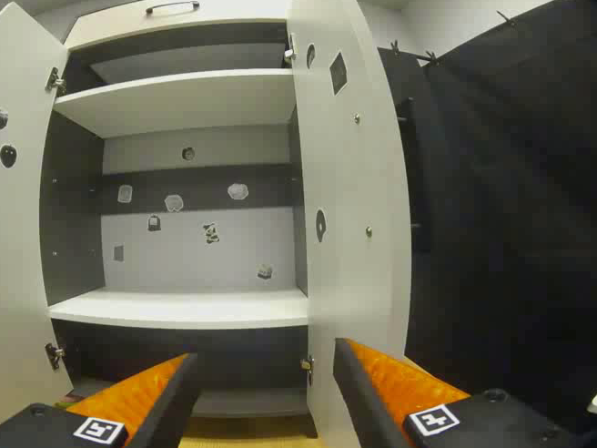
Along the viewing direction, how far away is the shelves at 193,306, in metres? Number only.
0.485

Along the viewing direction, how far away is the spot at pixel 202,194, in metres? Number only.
0.680

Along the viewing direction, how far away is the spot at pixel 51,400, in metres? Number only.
0.283

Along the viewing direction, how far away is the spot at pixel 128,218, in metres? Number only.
0.644

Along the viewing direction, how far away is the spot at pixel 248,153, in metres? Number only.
0.700

